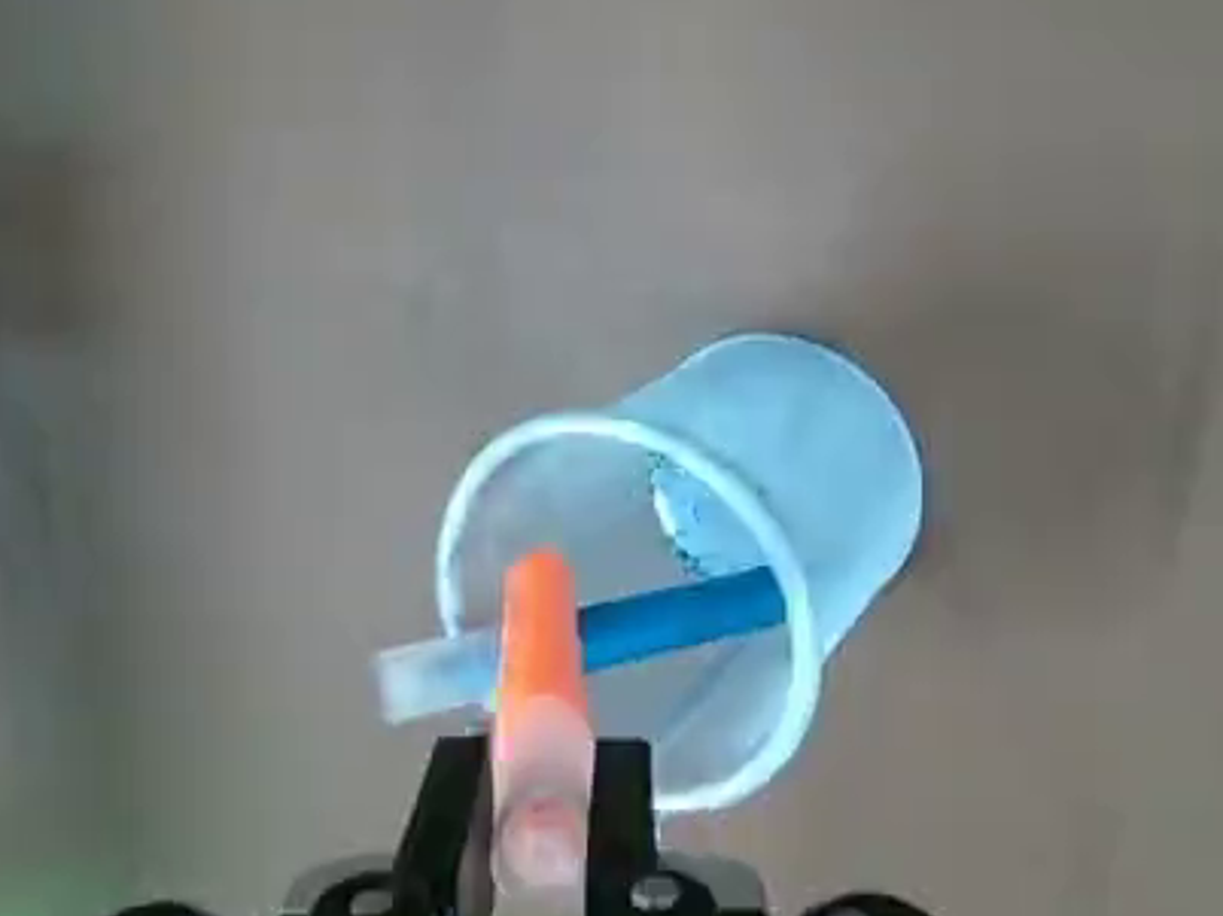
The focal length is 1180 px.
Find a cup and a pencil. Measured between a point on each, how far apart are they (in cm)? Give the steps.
Cup: at (819, 470), depth: about 26.0 cm
Pencil: at (536, 683), depth: about 16.8 cm
Offset across the image: about 6.1 cm
Depth offset = 26.0 - 16.8 = 9.2 cm
Total distance = sqrt(offset across the image^2 + depth offset^2) = sqrt(6.1^2 + 9.2^2) = 11.0 cm
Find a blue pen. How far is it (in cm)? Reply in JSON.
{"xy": [649, 628], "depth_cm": 22.1}
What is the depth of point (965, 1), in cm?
27.3
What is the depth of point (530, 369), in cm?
35.7
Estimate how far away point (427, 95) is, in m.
0.351
